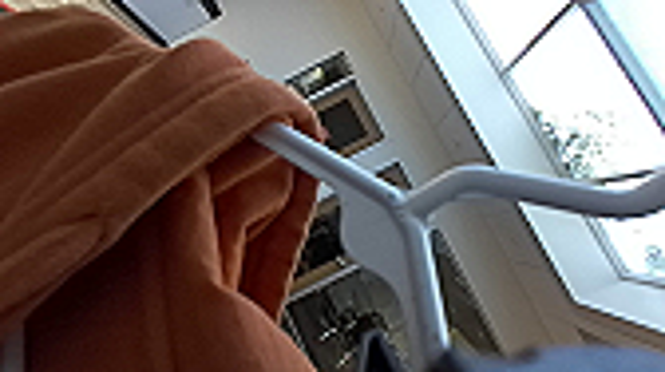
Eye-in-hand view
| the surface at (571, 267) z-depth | 3.42 m. |
